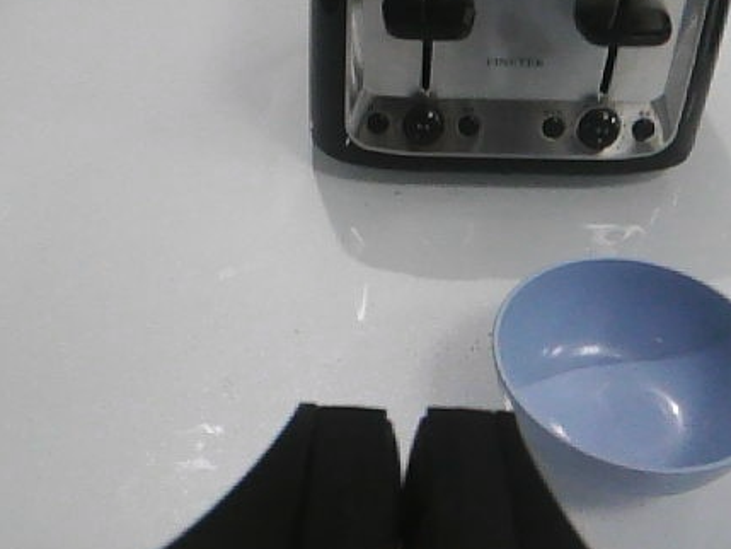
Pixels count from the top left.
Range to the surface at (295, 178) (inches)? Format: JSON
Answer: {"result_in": 22.8}
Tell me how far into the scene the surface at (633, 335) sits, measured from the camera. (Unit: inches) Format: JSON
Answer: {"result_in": 17.6}
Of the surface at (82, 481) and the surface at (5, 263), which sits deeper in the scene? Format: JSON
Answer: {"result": "surface at (5, 263)"}
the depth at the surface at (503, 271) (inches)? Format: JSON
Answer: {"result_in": 20.1}
